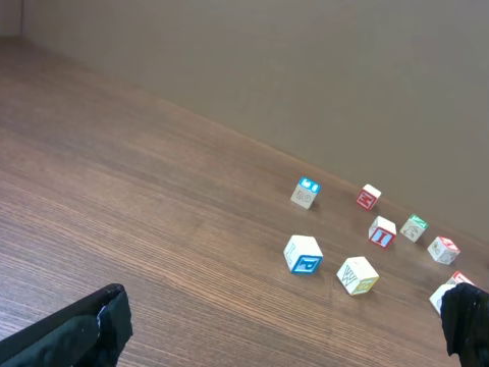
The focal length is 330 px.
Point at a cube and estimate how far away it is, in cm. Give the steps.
Location: (358, 275)
Edge pixels: (345, 261), (368, 290)
Apparent size = √((368 − 345)² + (290 − 261)²) = 37 px
True size ≈ 4.4 cm
Distance from the camera = focal length × true size / apparent size = 330 × 4.4 / 37 = 39.2 cm
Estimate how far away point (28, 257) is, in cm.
25.9
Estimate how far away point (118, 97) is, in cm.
54.7
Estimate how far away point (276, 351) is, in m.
0.280
